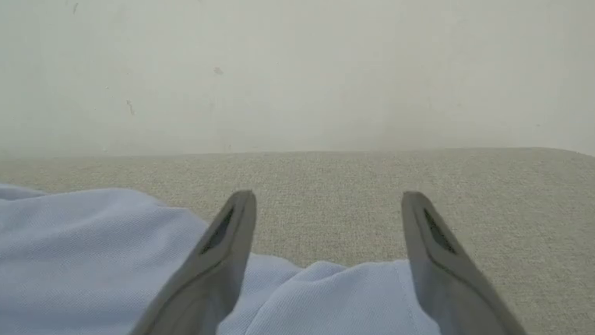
In camera coordinates, the surface at x=378, y=23 has a depth of 0.436 metres.
Of the surface at x=498, y=51 and the surface at x=512, y=176, the shallower in depth is the surface at x=512, y=176.
From the viewpoint of this photo, the surface at x=210, y=297 is 0.077 metres away.
